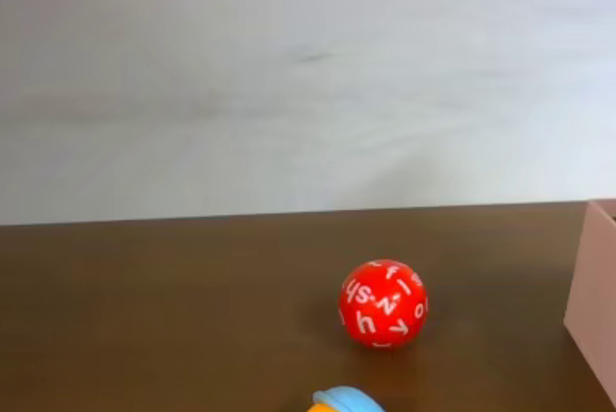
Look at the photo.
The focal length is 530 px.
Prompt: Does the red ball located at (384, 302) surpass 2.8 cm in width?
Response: Yes

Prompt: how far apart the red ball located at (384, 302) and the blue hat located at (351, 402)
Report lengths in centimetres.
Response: 10.0 cm

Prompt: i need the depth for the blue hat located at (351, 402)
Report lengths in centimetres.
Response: 28.8 cm

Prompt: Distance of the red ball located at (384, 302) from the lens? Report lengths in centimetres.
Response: 37.1 cm

